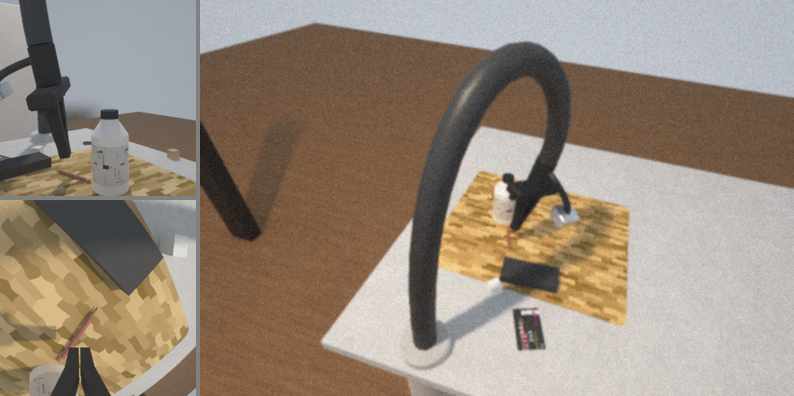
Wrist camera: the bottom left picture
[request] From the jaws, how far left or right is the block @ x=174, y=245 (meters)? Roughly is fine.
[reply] Roughly 0.10 meters right.
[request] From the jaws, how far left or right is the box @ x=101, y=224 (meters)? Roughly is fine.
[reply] Roughly 0.02 meters right.
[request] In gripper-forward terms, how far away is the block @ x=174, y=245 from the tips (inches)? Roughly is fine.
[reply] About 1 inch along the axis.
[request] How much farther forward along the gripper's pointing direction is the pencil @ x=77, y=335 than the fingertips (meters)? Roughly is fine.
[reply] Around 0.04 meters forward.
